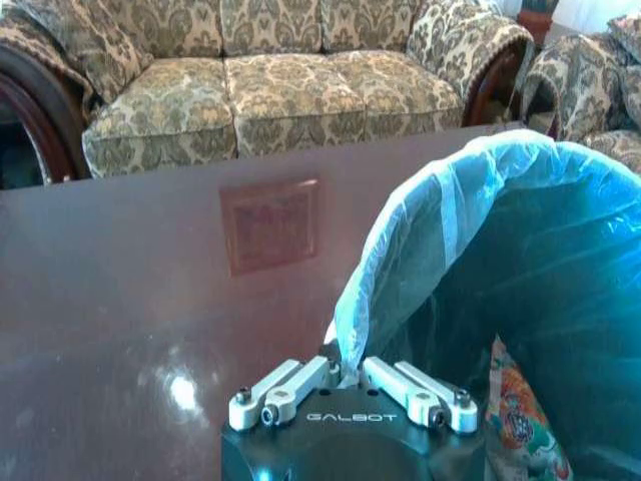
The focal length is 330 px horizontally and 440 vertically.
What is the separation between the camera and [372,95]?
4.661 ft

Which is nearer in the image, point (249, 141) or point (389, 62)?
point (249, 141)

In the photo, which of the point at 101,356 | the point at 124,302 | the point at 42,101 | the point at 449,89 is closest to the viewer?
the point at 101,356

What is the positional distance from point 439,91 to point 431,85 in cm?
4.7

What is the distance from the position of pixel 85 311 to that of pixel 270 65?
3.981 feet

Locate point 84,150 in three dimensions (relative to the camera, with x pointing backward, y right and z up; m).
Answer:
(-1.123, -0.835, 0.240)

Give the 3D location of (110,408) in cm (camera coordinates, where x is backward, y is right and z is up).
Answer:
(-45.2, -30.1, -17.4)

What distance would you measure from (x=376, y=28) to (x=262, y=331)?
1.621m

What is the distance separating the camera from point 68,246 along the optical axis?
66.6 centimetres

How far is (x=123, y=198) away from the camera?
2.581ft

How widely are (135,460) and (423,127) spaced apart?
139.2cm

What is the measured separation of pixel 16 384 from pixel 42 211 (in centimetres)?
39.3

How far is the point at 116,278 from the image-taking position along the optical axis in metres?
0.617

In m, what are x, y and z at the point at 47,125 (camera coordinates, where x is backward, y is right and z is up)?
(-1.078, -0.926, 0.293)

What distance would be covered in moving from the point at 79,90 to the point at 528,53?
6.111 ft

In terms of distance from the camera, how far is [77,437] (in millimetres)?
425

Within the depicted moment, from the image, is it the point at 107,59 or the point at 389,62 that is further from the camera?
the point at 389,62

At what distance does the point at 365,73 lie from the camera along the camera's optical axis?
1.563 metres

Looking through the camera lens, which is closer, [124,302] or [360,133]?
[124,302]

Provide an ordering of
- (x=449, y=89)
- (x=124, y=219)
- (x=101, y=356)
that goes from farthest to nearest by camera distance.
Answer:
(x=449, y=89), (x=124, y=219), (x=101, y=356)

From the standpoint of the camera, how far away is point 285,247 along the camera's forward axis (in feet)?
2.299

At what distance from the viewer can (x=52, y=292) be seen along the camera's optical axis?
1.919 feet

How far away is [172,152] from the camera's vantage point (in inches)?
46.89
